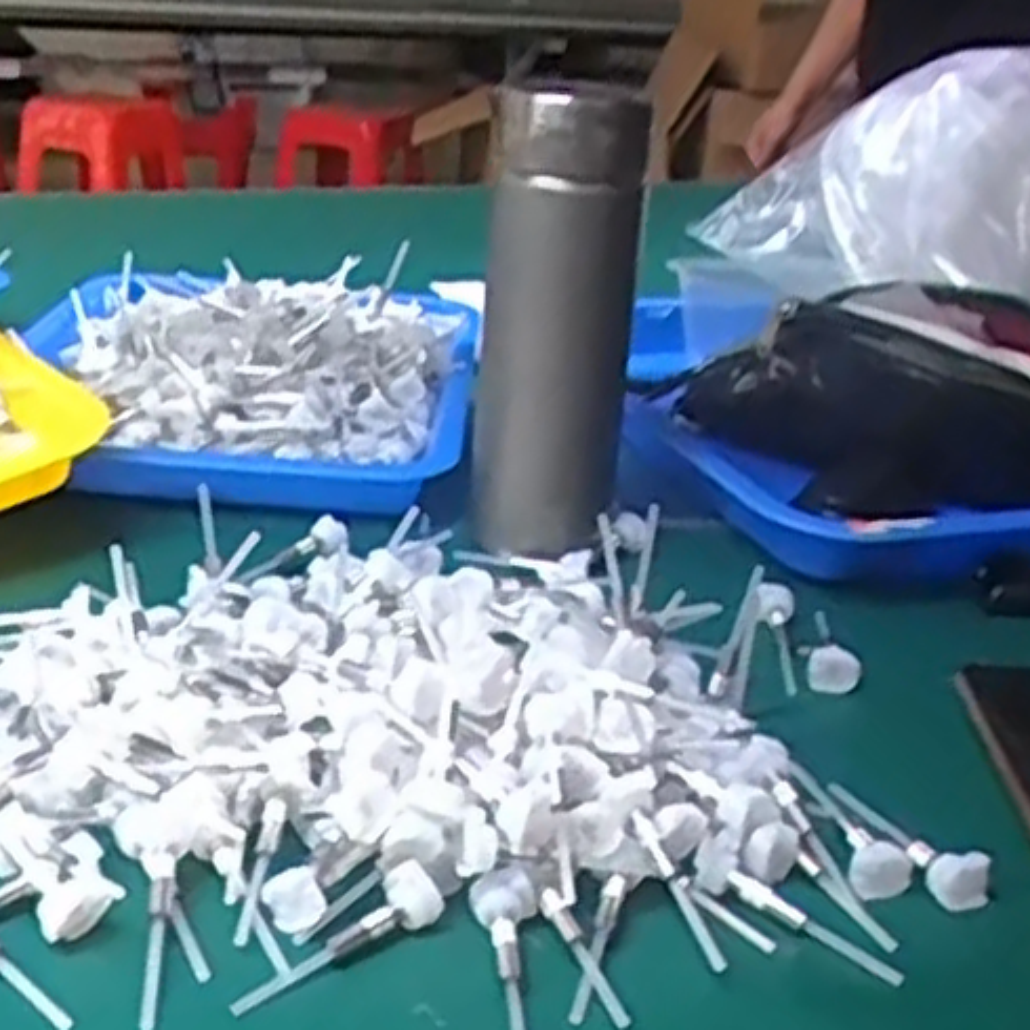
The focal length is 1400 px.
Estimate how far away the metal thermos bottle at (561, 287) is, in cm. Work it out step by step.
Edge pixels: (576, 81), (540, 556)
Real size ≈ 21.0 cm
Size in pixels = √((576 − 540)² + (556 − 81)²) = 476 px
Depth = focal length × real size ÷ size in pixels = 1400 × 21.0 ÷ 476 = 61.8 cm
